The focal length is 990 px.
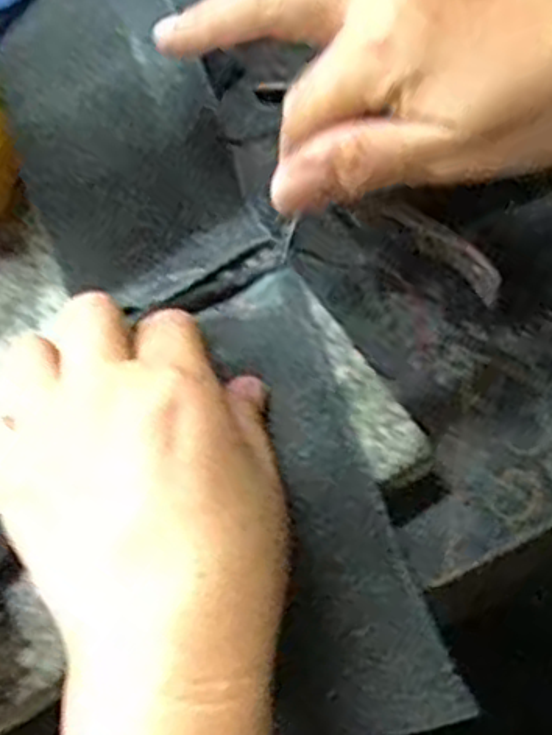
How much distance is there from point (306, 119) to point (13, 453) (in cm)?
13.8

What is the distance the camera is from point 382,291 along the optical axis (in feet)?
1.264

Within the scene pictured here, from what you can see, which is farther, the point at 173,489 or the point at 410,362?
the point at 410,362

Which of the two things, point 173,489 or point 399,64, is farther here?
point 399,64

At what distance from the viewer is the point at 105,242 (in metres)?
0.367

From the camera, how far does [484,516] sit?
33.9cm

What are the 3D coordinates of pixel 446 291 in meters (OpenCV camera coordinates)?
(0.065, -0.028, 0.381)

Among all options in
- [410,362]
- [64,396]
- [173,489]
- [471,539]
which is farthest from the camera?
[410,362]

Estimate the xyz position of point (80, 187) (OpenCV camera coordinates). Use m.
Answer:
(-0.071, -0.065, 0.364)

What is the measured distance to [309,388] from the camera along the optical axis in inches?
13.54

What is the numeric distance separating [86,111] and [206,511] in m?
0.177

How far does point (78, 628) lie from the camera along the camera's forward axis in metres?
0.260

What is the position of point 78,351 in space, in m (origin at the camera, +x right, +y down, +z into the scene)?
(-0.059, -0.005, 0.296)

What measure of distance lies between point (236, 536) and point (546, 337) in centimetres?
16.6

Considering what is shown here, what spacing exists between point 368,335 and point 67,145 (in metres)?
0.130

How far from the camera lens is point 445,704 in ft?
0.973

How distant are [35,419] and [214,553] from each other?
0.254 feet

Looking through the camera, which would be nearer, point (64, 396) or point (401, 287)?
point (64, 396)

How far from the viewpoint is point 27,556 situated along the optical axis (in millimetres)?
274

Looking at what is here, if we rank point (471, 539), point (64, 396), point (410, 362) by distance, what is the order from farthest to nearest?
point (410, 362)
point (471, 539)
point (64, 396)

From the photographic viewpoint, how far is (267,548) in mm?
263

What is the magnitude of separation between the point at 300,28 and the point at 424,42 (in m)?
0.049

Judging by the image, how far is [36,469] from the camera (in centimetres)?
28.3
